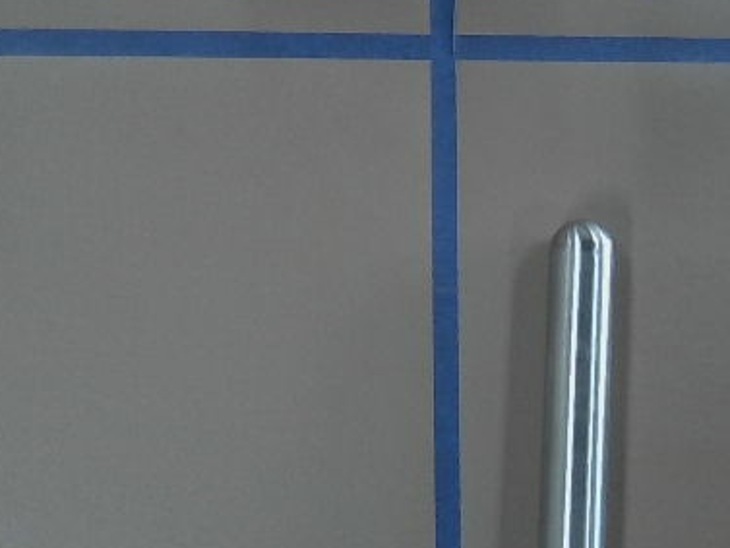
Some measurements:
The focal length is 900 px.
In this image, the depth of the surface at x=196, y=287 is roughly 34.1 centimeters.
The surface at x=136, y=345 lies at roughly 34.1 centimeters from the camera.
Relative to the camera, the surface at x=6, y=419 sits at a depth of 34.1 centimeters.
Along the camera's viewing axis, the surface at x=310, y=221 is 34.1 centimeters out.
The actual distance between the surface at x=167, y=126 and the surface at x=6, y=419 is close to 12.2 centimeters.
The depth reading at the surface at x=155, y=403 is 34.1 centimeters.
